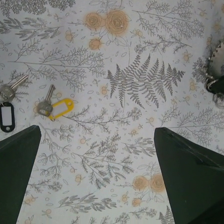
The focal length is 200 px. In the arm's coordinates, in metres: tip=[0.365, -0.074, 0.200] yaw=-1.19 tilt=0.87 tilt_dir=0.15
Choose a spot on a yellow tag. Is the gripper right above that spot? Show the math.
Yellow tag: at (56, 108)
Going straight down, the gripper lands at: (68, 112)
Offset right in the picture ≈ -0.021 m
Offset up in the picture ≈ 0.006 m
Picture right, in the arm's axes = (cos(yaw), sin(yaw)) = (cos(-1.19), sin(-1.19)) = (0.372, -0.928)
Picture up, in the arm's axes = (-sin(yaw), cos(yaw)) = (0.928, 0.372)
Move = offset right × picture right + offset up × picture up = -0.021 × (0.372, -0.928) + 0.006 × (0.928, 0.372) = (-0.002, 0.022) m
New position = tip + move = (0.365, -0.074) + (-0.002, 0.022) = (0.363, -0.052) m
Distance to move = √((-0.002)² + 0.022²) = 0.022 m
Lined up (within 0.02 m)? 0.022 ≥ 0.02, so no
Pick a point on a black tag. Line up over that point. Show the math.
Black tag: at (6, 114)
Going straight down, the gripper lands at: (68, 112)
Offset right in the picture ≈ -0.098 m
Offset up in the picture ≈ -0.002 m
Picture right, in the arm's axes = (cos(yaw), sin(yaw)) = (cos(-1.19), sin(-1.19)) = (0.372, -0.928)
Picture up, in the arm's axes = (-sin(yaw), cos(yaw)) = (0.928, 0.372)
Move = offset right × picture right + offset up × picture up = -0.098 × (0.372, -0.928) + (-0.002) × (0.928, 0.372) = (-0.038, 0.090) m
New position = tip + move = (0.365, -0.074) + (-0.038, 0.090) = (0.327, 0.016) m
Distance to move = √((-0.038)² + 0.090²) = 0.098 m
Lined up before moving (within 0.02 m)? 0.098 ≥ 0.02, so no
